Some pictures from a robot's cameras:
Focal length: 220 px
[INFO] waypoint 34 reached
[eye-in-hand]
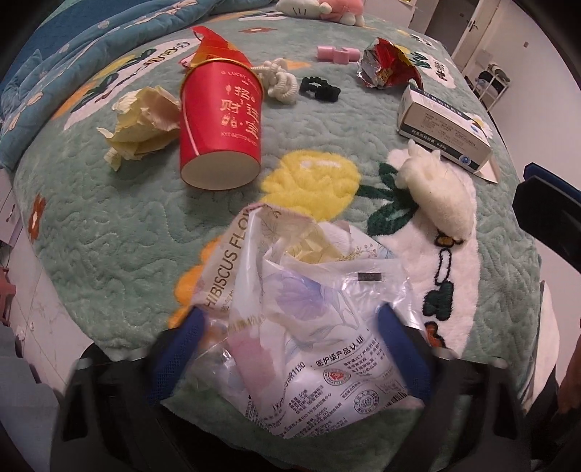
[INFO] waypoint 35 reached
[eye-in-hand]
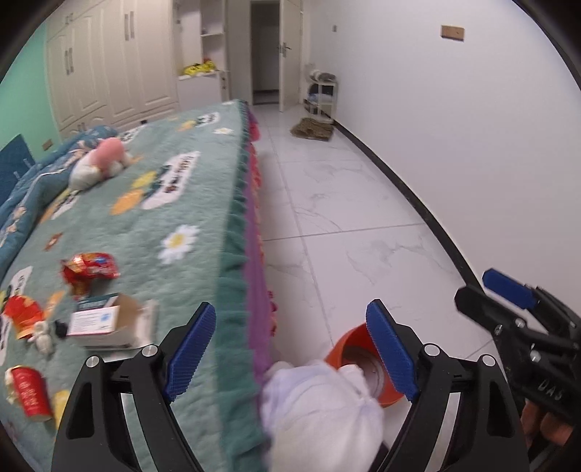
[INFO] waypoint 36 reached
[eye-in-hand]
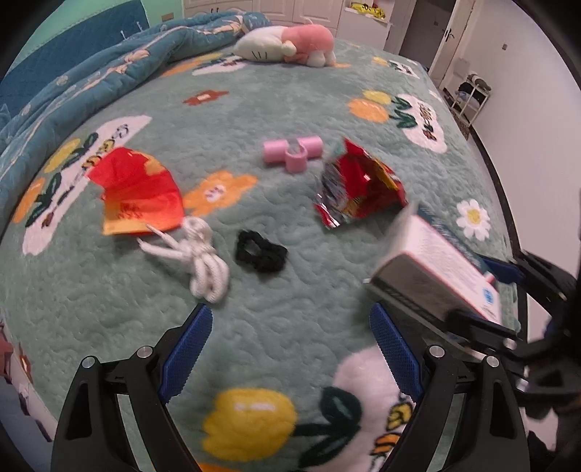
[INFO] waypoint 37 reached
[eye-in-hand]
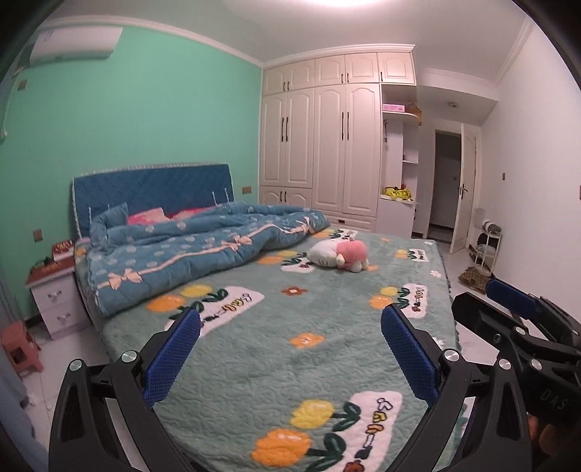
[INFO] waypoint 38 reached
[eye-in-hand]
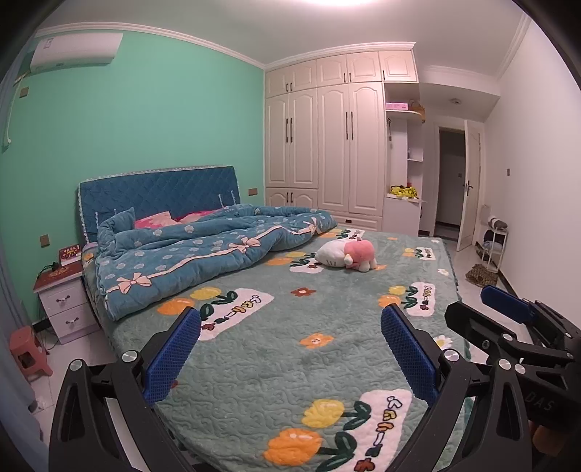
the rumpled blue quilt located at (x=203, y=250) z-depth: 101.4 cm
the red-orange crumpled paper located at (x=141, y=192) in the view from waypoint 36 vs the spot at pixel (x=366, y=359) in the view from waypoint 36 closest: The spot at pixel (x=366, y=359) in the view from waypoint 36
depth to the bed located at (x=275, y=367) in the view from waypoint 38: 45.5 cm
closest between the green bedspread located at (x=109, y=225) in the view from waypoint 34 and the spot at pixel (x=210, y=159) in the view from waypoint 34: The spot at pixel (x=210, y=159) in the view from waypoint 34
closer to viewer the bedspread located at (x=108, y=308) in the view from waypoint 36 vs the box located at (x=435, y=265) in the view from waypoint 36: The box
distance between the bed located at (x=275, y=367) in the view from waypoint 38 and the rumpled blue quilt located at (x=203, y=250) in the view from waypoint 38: 72.3 cm
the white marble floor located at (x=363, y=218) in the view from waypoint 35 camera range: 119.5 cm
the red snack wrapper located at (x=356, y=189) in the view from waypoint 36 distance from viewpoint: 18.2 cm
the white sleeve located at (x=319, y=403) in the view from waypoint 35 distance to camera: 18.5 cm
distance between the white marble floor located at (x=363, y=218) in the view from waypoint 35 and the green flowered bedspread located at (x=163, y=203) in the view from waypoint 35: 104.3 cm
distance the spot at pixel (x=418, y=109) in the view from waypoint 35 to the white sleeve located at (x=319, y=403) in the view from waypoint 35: 148.4 cm
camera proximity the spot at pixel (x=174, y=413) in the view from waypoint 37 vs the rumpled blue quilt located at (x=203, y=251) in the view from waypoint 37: The spot at pixel (x=174, y=413) in the view from waypoint 37
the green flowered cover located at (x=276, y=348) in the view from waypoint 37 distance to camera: 51.3 cm
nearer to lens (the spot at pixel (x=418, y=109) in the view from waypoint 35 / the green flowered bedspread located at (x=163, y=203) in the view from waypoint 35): The green flowered bedspread located at (x=163, y=203) in the view from waypoint 35
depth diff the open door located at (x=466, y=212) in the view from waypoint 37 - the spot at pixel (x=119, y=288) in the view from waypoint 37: 214.4 cm
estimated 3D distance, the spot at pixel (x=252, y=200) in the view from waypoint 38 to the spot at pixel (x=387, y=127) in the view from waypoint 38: 194.2 cm
